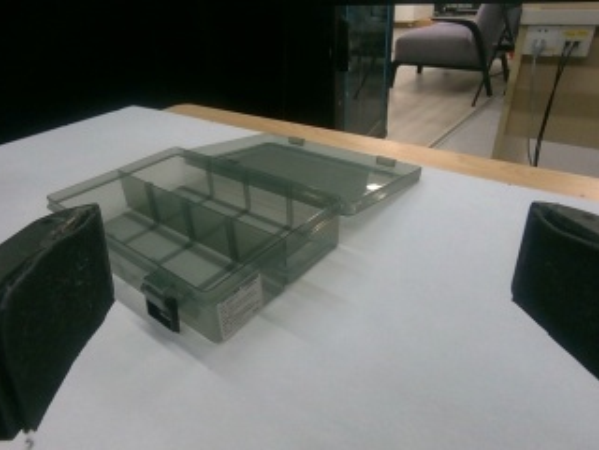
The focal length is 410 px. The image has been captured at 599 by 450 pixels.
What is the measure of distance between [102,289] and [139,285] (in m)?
0.20

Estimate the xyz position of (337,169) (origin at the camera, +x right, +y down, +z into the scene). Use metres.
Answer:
(0.039, -0.058, 0.427)

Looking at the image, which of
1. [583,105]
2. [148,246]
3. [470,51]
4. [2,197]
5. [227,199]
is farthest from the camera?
[470,51]

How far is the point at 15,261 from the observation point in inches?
2.34

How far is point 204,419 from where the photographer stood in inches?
7.60

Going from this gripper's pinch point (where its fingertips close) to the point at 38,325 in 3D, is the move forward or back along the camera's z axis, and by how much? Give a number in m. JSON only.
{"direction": "back", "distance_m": 0.052}

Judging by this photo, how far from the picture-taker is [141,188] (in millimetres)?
342

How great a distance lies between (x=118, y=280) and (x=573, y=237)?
11.03 inches

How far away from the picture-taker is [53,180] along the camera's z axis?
44.6 cm

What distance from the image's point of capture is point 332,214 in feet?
0.94

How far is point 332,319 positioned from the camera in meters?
0.25

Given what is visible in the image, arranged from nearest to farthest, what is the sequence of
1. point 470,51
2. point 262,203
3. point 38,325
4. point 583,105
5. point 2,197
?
point 38,325
point 262,203
point 2,197
point 583,105
point 470,51

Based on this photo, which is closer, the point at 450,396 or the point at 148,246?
the point at 450,396

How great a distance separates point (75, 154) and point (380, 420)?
50.1 centimetres

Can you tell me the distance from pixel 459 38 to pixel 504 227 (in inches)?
105.94

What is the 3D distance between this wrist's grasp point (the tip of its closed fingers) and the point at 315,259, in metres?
0.18

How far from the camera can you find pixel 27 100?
835 millimetres

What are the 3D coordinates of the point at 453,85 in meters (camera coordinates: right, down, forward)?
(1.284, -1.164, 3.439)

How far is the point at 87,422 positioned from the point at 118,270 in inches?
4.27

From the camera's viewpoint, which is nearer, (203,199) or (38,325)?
(38,325)

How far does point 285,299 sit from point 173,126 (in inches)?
16.90

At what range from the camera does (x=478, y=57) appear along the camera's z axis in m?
2.61

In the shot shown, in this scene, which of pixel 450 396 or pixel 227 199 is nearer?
pixel 450 396

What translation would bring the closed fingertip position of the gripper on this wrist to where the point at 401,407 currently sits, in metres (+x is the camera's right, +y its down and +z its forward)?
(0.044, 0.079, 0.080)

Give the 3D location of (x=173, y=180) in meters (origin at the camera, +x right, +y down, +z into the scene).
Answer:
(-0.126, -0.044, 0.400)

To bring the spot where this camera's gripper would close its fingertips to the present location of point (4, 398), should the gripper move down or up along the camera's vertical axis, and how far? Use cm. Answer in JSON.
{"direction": "down", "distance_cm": 1.8}

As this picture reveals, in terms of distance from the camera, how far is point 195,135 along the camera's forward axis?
561mm
